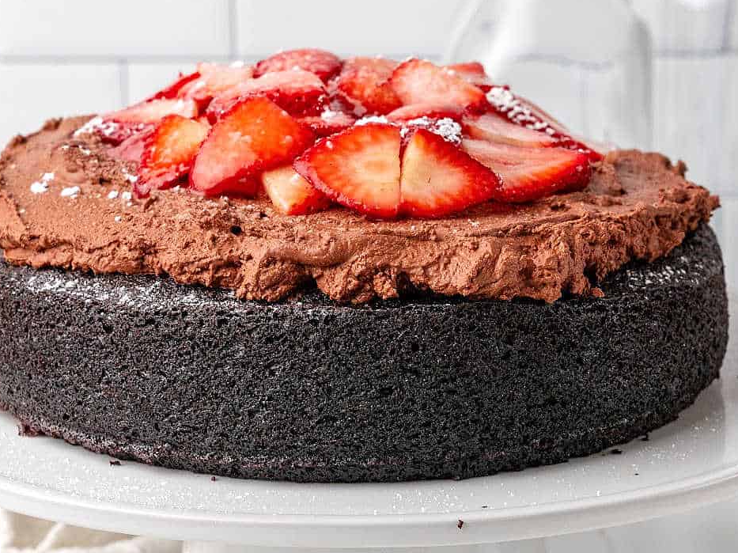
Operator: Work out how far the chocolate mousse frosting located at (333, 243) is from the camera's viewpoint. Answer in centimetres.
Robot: 67.2cm.
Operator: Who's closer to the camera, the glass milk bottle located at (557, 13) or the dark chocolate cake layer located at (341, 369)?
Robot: The dark chocolate cake layer.
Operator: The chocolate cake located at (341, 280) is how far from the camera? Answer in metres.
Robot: 0.672m.
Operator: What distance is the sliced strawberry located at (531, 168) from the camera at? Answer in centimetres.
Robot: 72.4cm.
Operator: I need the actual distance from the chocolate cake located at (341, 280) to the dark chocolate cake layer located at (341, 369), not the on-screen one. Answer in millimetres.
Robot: 26mm.
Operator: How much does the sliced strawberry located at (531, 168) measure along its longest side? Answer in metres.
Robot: 0.040m.
